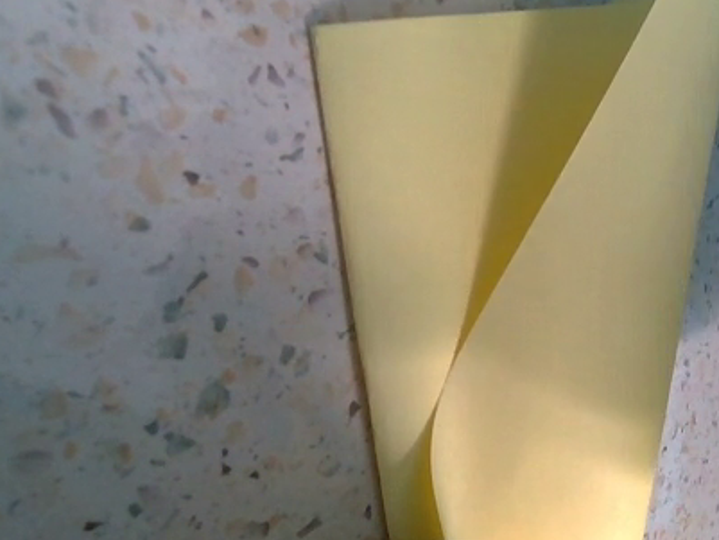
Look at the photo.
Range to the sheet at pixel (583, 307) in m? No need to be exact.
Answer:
0.10
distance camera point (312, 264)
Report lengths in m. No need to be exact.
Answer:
0.07
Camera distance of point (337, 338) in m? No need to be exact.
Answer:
0.08
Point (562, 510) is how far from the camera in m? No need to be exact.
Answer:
0.11
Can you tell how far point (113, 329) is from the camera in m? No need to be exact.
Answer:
0.06
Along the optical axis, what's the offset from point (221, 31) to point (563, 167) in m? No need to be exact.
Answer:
0.03
